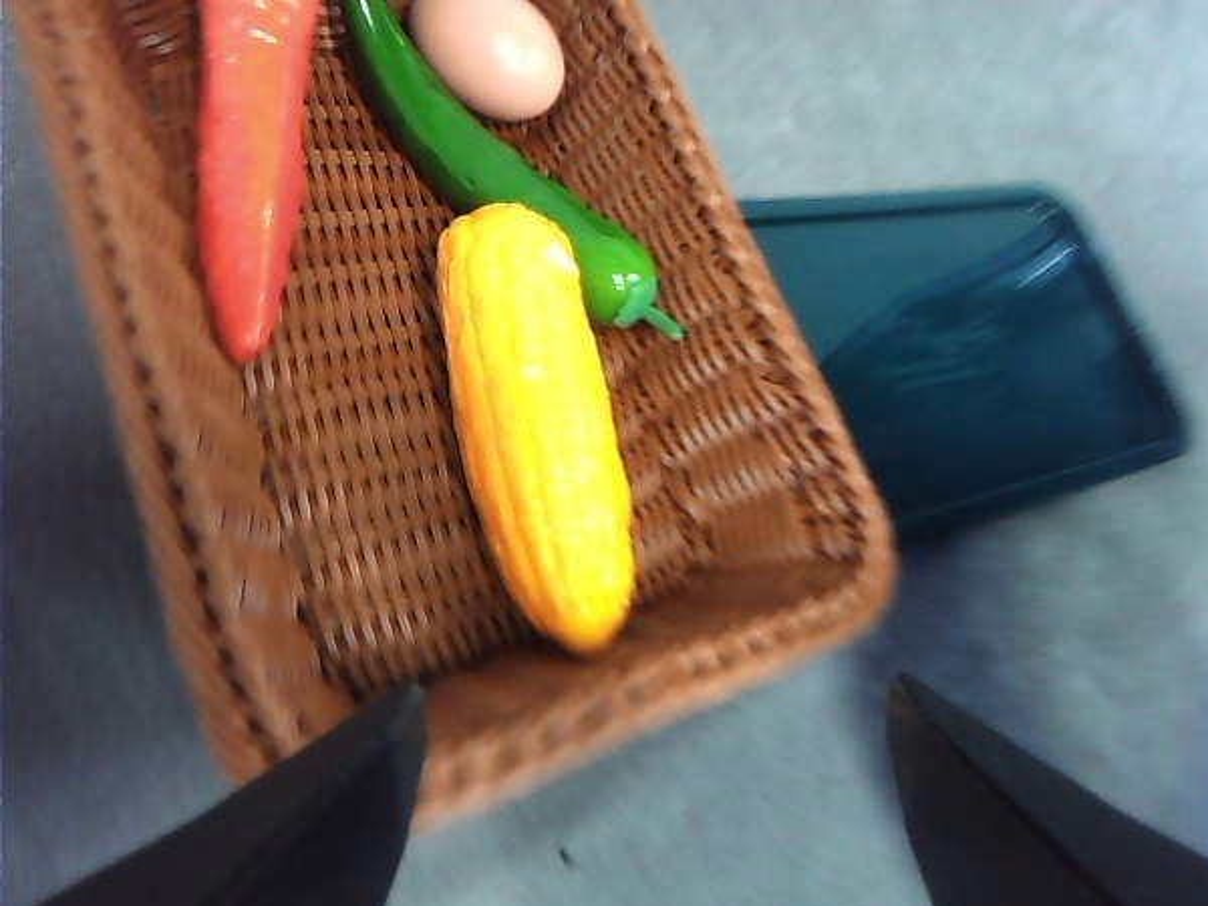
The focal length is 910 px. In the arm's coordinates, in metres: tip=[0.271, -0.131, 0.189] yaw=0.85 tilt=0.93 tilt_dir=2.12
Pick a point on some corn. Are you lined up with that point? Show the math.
Corn: at (534, 423)
Spot straight below the gripper: (444, 861)
Error right in the image ≈ 0.001 m
Error up in the image ≈ 0.109 m
Image right, in the arm's axes = (cos(yaw), sin(yaw)) = (cos(0.85), sin(0.85)) = (0.660, 0.751)
Image up, in the arm's axes = (-sin(yaw), cos(yaw)) = (-0.751, 0.660)
Move = error right * image right + error up * image up = 0.001 * (0.660, 0.751) + 0.109 * (-0.751, 0.660) = (-0.081, 0.073) m
Goal = tip + move = (0.271, -0.131) + (-0.081, 0.073) = (0.190, -0.058) m
Length of the move = sqrt((-0.081)^2 + 0.073^2) = 0.109 m
Lined up (within 0.02 m)? 0.109 >= 0.02, so no
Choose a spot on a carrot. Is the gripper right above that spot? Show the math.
Carrot: at (252, 164)
Spot straight below the gripper: (444, 861)
Error right in the image ≈ -0.088 m
Error up in the image ≈ 0.182 m
Image right, in the arm's axes = (cos(yaw), sin(yaw)) = (cos(0.85), sin(0.85)) = (0.660, 0.751)
Image up, in the arm's axes = (-sin(yaw), cos(yaw)) = (-0.751, 0.660)
Move = error right * image right + error up * image up = -0.088 * (0.660, 0.751) + 0.182 * (-0.751, 0.660) = (-0.195, 0.054) m
Goal = tip + move = (0.271, -0.131) + (-0.195, 0.054) = (0.076, -0.077) m
Length of the move = sqrt((-0.195)^2 + 0.054^2) = 0.202 m
Lined up (within 0.02 m)? 0.202 >= 0.02, so no
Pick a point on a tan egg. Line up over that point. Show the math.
Tan egg: at (488, 49)
Spot straight below the gripper: (444, 861)
Error right in the image ≈ -0.025 m (measured in the arm's xy plane; from this camera angle, the point appears right of the landing spot)
Error up in the image ≈ 0.260 m
Image right, in the arm's axes = (cos(yaw), sin(yaw)) = (cos(0.85), sin(0.85)) = (0.660, 0.751)
Image up, in the arm's axes = (-sin(yaw), cos(yaw)) = (-0.751, 0.660)
Move = error right * image right + error up * image up = -0.025 * (0.660, 0.751) + 0.260 * (-0.751, 0.660) = (-0.212, 0.153) m
Goal = tip + move = (0.271, -0.131) + (-0.212, 0.153) = (0.059, 0.022) m
Length of the move = sqrt((-0.212)^2 + 0.153^2) = 0.261 m
Already lined up (within 0.02 m)? 0.261 >= 0.02, so no
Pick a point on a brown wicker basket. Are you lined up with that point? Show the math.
Brown wicker basket: at (806, 584)
Spot straight below the gripper: (444, 861)
Error right in the image ≈ 0.091 m
Error up in the image ≈ 0.076 m
Image right, in the arm's axes = (cos(yaw), sin(yaw)) = (cos(0.85), sin(0.85)) = (0.660, 0.751)
Image up, in the arm's axes = (-sin(yaw), cos(yaw)) = (-0.751, 0.660)
Move = error right * image right + error up * image up = 0.091 * (0.660, 0.751) + 0.076 * (-0.751, 0.660) = (0.003, 0.119) m
Goal = tip + move = (0.271, -0.131) + (0.003, 0.119) = (0.274, -0.012) m
Length of the move = sqrt(0.003^2 + 0.119^2) = 0.119 m
Lined up (within 0.02 m)? 0.119 >= 0.02, so no
